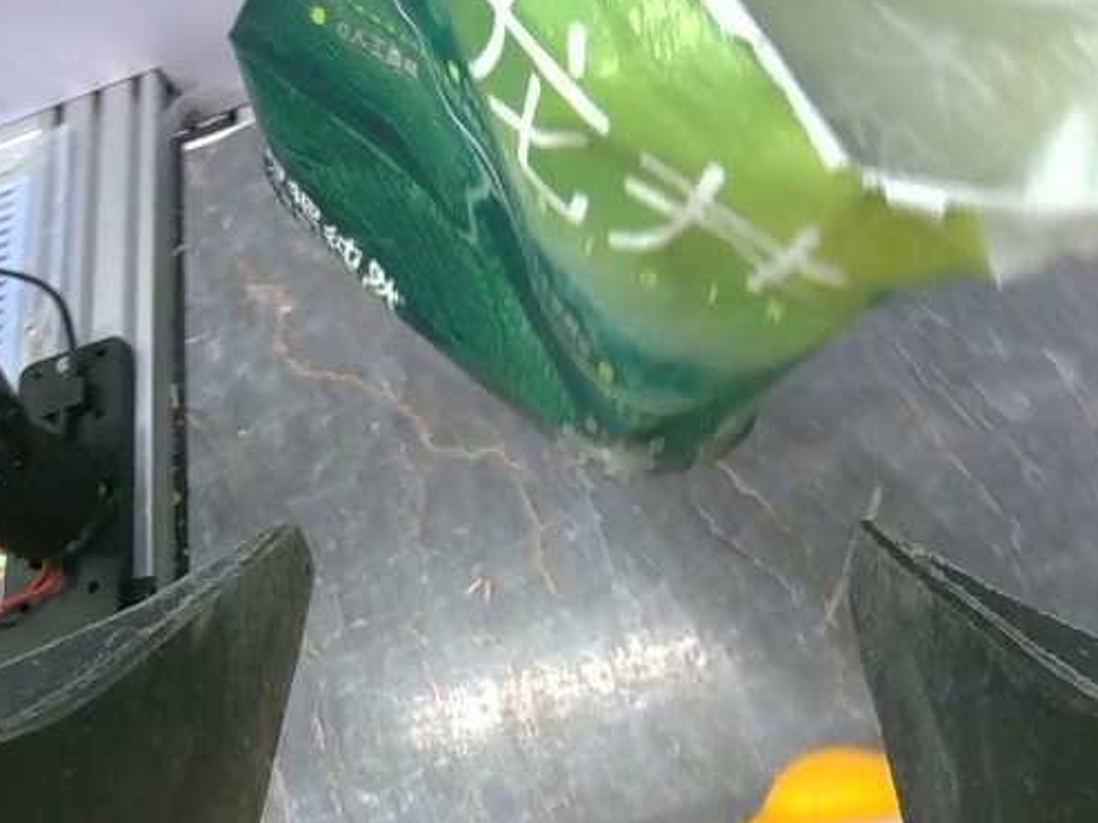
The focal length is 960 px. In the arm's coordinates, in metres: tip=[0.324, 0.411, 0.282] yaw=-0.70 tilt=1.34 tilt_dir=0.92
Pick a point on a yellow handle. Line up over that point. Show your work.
Yellow handle: at (832, 790)
Where the gripper would land: (719, 759)
Error right in the image ≈ 0.042 m
Error up in the image ≈ -0.017 m
Image right, in the arm's axes = (cos(yaw), sin(yaw)) = (cos(-0.70), sin(-0.70)) = (0.765, -0.644)
Image up, in the arm's axes = (-sin(yaw), cos(yaw)) = (0.644, 0.765)
Move = error right × image right + error up × image up = 0.042 × (0.765, -0.644) + (-0.017) × (0.644, 0.765) = (0.021, -0.040) m
Target = tip + move = (0.324, 0.411) + (0.021, -0.040) = (0.345, 0.371) m
Length of the move = √(0.021² + (-0.040)²) = 0.045 m
Lined up before the move (within 0.02 m)? 0.045 ≥ 0.02, so no
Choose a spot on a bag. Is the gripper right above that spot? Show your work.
Bag: at (654, 123)
Where the gripper would land: (719, 759)
Error right in the image ≈ 0.018 m (measured parallel to the ground, though from here the point appears left of the landing spot)
Error up in the image ≈ 0.065 m
Image right, in the arm's axes = (cos(yaw), sin(yaw)) = (cos(-0.70), sin(-0.70)) = (0.765, -0.644)
Image up, in the arm's axes = (-sin(yaw), cos(yaw)) = (0.644, 0.765)
Move = error right × image right + error up × image up = 0.018 × (0.765, -0.644) + 0.065 × (0.644, 0.765) = (0.056, 0.038) m
Target = tip + move = (0.324, 0.411) + (0.056, 0.038) = (0.380, 0.449) m
Length of the move = √(0.056² + 0.038²) = 0.068 m
Lined up (within 0.02 m)? 0.068 ≥ 0.02, so no
